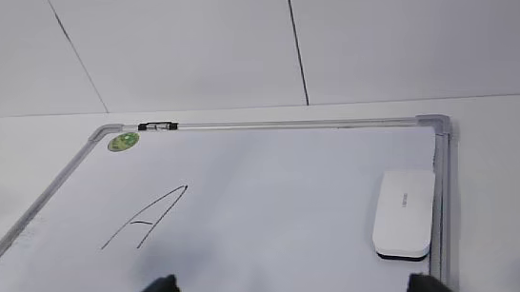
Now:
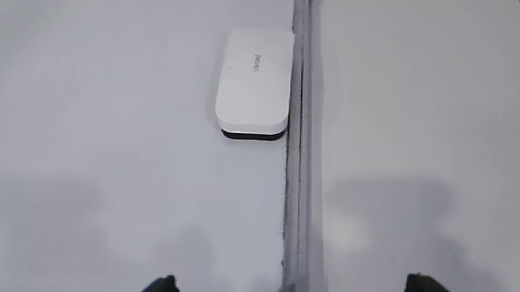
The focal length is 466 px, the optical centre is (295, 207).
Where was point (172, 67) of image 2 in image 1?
[339, 201]
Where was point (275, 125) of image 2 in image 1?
[420, 250]
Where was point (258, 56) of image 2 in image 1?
[405, 195]
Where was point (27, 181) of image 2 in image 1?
[242, 288]
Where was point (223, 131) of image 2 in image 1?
[378, 254]
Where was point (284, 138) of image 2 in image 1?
[427, 259]
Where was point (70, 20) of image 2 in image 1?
[268, 167]
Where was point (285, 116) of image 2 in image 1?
[427, 243]
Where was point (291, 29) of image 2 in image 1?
[433, 166]
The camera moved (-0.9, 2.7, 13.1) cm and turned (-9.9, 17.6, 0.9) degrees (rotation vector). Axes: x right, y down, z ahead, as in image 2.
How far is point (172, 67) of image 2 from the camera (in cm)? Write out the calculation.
In image 1: (339, 201)
Lens distortion: small
Corrected for the turn = (339, 201) rotated by (9.9, -17.6, -0.9) degrees = (193, 118)
Disparity in y = 118 − 67 = 51 px
Pixels from centre = 118 − 207 = -89 px
Depth = (focal length × move down − pixels from centre × move ahead) ÷ disparity = (466 × 2.7 − (-89) × 13.1) ÷ 51 = (1258.2 − (-1165.9)) ÷ 51 = 2424.1 ÷ 51 = 47.5 cm
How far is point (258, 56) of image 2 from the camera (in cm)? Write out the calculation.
In image 1: (405, 195)
Lens distortion: small
Corrected for the turn = (405, 195) rotated by (9.9, -17.6, -0.9) degrees = (259, 113)
Disparity in y = 113 − 56 = 57 px
Pixels from centre = 113 − 207 = -94 px
Depth = (focal length × move down − pixels from centre × move ahead) ÷ disparity = (466 × 2.7 − (-94) × 13.1) ÷ 57 = (1258.2 − (-1231.4)) ÷ 57 = 2489.6 ÷ 57 = 43.7 cm
